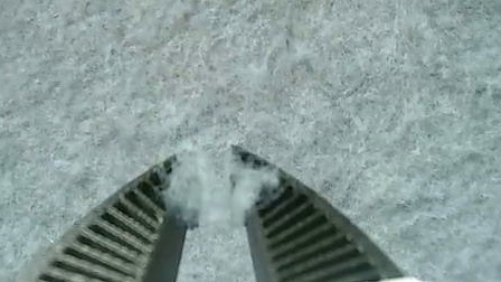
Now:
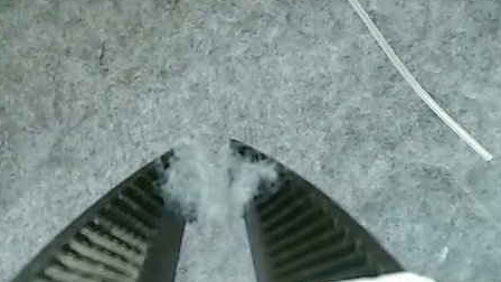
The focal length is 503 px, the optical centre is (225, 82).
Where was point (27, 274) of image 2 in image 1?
on the gripper
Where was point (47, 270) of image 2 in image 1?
on the gripper
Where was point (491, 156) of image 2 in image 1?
out of view
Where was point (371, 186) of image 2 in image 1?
out of view
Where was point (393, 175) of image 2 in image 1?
out of view
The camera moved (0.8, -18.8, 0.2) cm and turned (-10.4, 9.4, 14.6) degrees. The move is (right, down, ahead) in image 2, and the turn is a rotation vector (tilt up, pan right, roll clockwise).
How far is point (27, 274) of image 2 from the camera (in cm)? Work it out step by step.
Same point in image 1: it moves with the camera, so can't triangulate
Depth: about 8.5 cm
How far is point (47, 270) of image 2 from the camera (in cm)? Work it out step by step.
Same point in image 1: it moves with the camera, so can't triangulate
Depth: about 8.5 cm
